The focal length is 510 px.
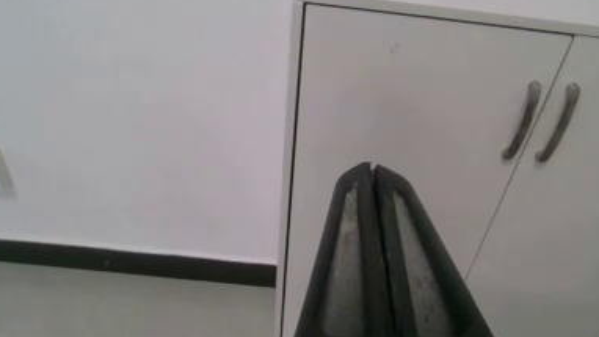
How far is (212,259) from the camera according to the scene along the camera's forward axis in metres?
1.03

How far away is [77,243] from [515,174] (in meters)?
0.85

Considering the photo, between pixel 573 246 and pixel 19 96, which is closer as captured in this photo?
pixel 573 246

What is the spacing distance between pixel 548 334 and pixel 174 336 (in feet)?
2.17

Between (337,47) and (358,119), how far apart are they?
0.07 meters

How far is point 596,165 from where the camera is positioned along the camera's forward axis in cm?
51.0

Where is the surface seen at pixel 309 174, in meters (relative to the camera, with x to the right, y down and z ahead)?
(0.011, 0.007, 0.527)

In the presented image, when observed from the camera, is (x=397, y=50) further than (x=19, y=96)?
No

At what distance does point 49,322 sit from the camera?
0.99m

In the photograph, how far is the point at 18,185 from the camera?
3.125 ft

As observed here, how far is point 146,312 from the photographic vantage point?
1.01 metres

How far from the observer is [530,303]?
2.162 feet

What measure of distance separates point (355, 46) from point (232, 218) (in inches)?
23.24

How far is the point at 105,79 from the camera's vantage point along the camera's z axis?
796 mm

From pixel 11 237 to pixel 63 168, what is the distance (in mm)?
244

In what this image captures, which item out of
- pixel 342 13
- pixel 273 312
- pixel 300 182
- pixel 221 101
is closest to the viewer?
pixel 342 13

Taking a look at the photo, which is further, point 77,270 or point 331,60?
point 77,270

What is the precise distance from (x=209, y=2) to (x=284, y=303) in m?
0.41

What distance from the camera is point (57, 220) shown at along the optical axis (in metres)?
1.00

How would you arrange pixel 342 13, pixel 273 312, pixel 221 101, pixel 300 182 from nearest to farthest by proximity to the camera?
pixel 342 13
pixel 300 182
pixel 221 101
pixel 273 312

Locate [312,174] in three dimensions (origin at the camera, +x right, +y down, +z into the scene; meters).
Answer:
(0.014, 0.007, 0.527)

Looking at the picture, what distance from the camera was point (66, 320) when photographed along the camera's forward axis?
99.4cm

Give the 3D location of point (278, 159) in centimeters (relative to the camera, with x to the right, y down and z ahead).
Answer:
(-3.4, -1.5, 85.9)
